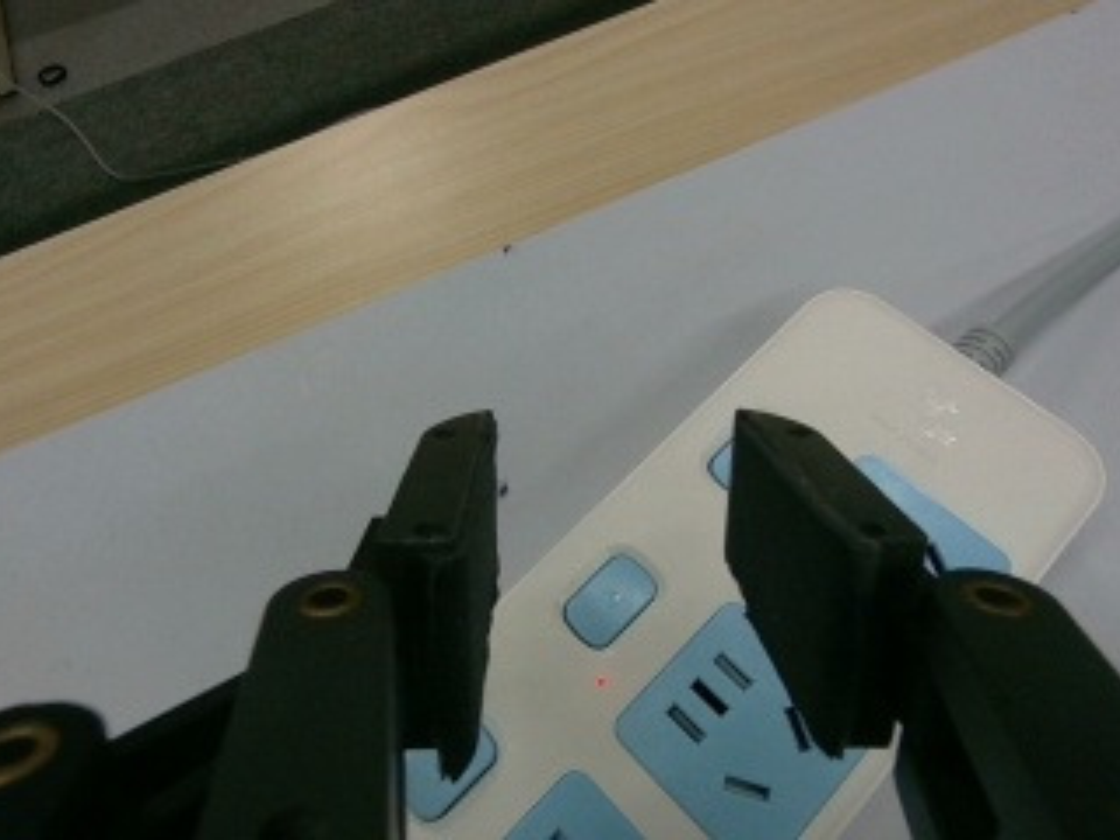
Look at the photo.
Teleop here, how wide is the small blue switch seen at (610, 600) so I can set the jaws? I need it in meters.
0.012 meters.
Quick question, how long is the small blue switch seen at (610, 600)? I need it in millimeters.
19 millimeters.
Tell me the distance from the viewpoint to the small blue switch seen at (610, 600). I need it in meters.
0.146 meters.
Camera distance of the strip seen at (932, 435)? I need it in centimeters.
15.5 centimeters.
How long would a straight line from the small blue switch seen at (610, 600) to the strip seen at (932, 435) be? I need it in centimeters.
7.4 centimeters.
